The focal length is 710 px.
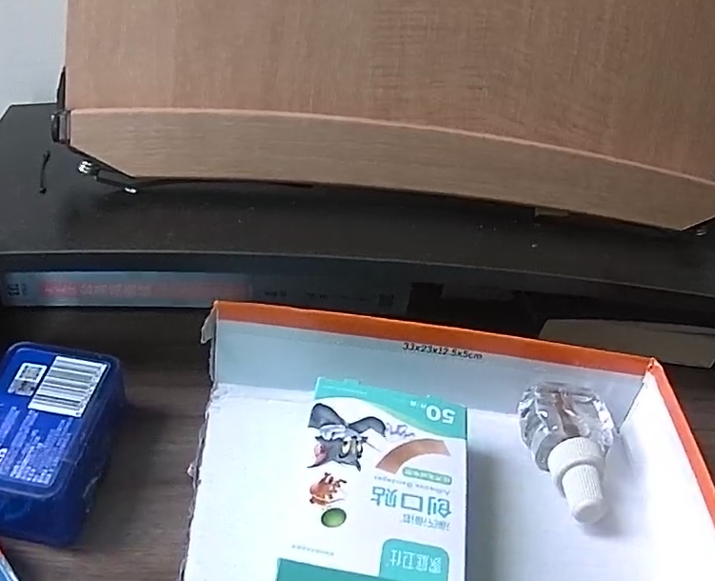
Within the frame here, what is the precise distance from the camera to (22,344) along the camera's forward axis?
0.310 meters

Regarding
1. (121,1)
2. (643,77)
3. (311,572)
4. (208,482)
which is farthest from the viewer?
(643,77)

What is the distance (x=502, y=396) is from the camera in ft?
1.179

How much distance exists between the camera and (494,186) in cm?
38.4

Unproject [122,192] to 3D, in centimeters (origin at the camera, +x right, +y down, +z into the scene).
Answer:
(-11.9, -5.4, 35.1)

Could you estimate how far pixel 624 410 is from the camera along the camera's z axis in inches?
14.38

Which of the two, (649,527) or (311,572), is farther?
(649,527)

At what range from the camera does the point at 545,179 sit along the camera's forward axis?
0.389 m

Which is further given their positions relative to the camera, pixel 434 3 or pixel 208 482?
pixel 434 3

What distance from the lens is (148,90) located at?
1.132 feet

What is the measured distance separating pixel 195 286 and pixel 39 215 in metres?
0.098

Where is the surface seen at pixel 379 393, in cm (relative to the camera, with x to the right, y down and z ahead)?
(1.0, 4.6, 31.7)

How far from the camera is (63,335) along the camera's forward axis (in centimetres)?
36.9

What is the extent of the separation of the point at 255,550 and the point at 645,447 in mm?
209

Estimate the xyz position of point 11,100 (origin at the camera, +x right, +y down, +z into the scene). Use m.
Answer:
(-0.243, -0.150, 0.462)

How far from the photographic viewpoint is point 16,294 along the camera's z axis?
37.7 cm

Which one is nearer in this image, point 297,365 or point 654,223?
point 297,365

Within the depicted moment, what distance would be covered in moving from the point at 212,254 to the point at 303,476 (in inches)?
4.32

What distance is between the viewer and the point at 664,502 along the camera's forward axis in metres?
0.318

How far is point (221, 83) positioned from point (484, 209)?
157 millimetres

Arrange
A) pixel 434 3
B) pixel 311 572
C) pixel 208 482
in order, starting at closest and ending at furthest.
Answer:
pixel 311 572, pixel 208 482, pixel 434 3

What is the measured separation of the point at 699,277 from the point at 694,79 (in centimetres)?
12.4

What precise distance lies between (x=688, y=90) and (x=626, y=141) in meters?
0.057
